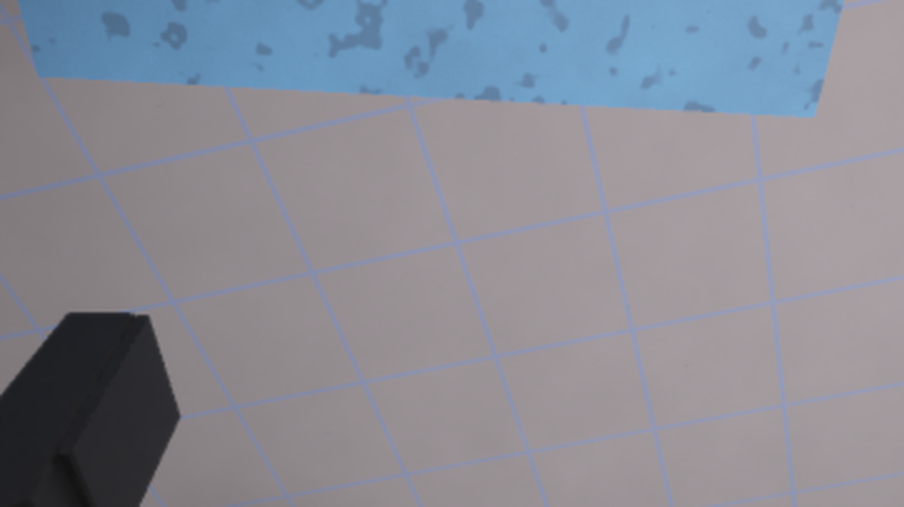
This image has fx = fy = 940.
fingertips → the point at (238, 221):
270 mm
